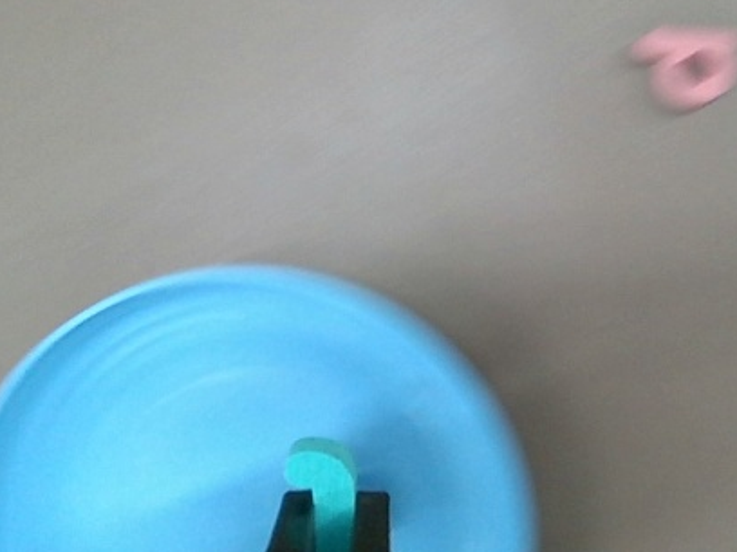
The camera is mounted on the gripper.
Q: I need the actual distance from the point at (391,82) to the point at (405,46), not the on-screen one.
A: Approximately 14 mm.
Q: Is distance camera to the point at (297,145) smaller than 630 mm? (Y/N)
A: Y
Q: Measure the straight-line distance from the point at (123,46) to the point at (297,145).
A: approx 72 mm
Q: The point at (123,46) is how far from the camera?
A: Depth: 252 mm.
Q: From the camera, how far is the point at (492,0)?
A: It's roughly 248 mm from the lens.
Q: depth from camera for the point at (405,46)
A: 250 mm from the camera.
